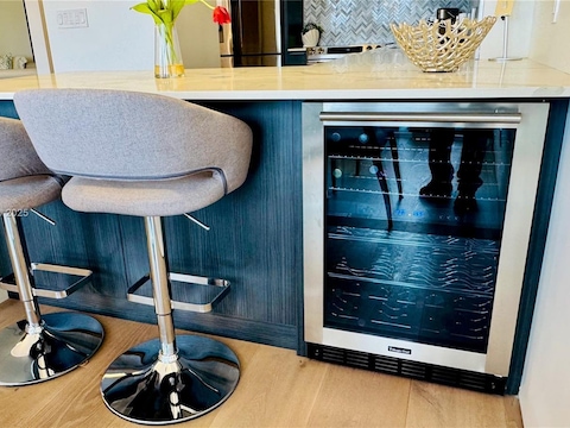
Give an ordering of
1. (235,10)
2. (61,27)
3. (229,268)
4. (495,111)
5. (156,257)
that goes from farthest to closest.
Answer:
(235,10)
(61,27)
(229,268)
(156,257)
(495,111)

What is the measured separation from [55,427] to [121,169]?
2.73 ft

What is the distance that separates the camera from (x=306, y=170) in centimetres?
145

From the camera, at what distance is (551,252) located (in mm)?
1264

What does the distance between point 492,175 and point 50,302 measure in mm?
1824

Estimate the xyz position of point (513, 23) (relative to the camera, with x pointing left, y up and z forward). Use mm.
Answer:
(-950, 794, 2089)

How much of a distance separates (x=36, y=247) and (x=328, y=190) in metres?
1.34

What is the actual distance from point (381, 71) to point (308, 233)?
60 centimetres

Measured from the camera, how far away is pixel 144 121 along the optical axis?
3.46ft

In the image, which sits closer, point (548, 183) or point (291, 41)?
point (548, 183)

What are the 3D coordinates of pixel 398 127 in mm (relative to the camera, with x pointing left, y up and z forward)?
(-305, 233, 1336)

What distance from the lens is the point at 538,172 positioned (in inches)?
50.0

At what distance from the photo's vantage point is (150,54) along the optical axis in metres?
2.70

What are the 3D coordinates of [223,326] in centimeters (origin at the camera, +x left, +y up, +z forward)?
(23, -42, 182)

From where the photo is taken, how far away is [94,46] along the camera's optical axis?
2.83 meters

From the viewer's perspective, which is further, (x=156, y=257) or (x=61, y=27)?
(x=61, y=27)

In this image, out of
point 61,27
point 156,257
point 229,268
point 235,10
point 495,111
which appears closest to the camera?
point 495,111

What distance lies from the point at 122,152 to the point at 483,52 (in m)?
1.81

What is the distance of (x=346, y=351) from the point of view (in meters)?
1.63

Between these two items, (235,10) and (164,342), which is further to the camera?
(235,10)

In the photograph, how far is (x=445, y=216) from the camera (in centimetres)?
142

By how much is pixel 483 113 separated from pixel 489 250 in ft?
1.31

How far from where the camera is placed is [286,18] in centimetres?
428
